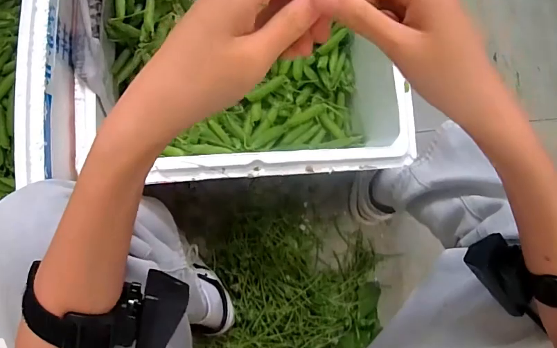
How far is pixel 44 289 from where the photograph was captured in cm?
21.0

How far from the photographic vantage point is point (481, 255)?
0.968 feet

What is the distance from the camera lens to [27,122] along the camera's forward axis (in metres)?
0.362

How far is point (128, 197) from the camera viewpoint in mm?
213

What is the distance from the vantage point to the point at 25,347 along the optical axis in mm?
215

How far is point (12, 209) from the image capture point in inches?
10.53

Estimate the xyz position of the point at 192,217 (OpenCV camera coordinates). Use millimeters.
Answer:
(-144, 73, 699)

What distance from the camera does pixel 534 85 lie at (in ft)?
2.821

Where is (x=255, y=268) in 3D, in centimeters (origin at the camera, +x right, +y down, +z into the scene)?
(-3.6, 15.2, 66.9)

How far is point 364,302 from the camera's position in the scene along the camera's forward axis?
0.728 meters

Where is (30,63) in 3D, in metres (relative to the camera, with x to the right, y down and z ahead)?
(-0.246, -0.114, 0.364)

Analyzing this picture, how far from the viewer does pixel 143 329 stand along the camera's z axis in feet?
0.837
